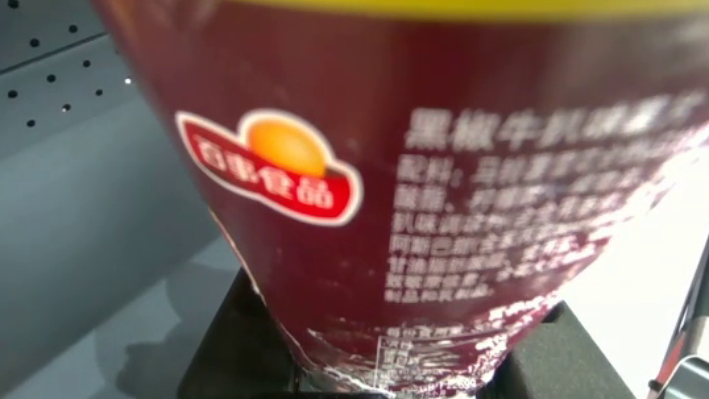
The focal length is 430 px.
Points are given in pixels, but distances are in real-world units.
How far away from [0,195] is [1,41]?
9.2cm

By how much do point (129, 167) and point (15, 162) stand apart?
7.3 cm

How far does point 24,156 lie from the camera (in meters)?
0.281

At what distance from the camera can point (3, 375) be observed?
0.190 metres

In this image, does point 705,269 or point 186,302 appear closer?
point 186,302

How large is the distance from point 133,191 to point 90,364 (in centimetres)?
11.2

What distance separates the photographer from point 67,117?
0.987 feet

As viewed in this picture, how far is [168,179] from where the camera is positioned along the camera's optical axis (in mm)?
285

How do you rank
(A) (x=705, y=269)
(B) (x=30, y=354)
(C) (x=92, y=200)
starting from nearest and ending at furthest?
(B) (x=30, y=354) < (C) (x=92, y=200) < (A) (x=705, y=269)

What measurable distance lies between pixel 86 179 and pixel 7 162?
56 mm

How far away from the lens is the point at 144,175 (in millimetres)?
284

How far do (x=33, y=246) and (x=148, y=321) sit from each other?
84 millimetres

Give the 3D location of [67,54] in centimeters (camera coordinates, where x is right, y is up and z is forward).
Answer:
(-19.1, 9.7, 28.4)

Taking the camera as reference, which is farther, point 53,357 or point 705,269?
point 705,269

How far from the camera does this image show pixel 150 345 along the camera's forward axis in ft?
0.688

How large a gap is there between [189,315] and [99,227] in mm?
83

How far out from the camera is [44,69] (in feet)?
0.906

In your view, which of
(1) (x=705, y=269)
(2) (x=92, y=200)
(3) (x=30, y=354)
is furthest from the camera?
(1) (x=705, y=269)

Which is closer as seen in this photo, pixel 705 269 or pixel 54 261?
pixel 54 261

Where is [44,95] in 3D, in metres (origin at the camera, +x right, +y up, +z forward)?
(-0.207, 0.070, 0.283)

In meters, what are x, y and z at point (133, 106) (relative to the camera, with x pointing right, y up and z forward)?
(-0.170, 0.072, 0.329)

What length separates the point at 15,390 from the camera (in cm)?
18.7

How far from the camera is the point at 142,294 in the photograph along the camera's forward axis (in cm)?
22.6
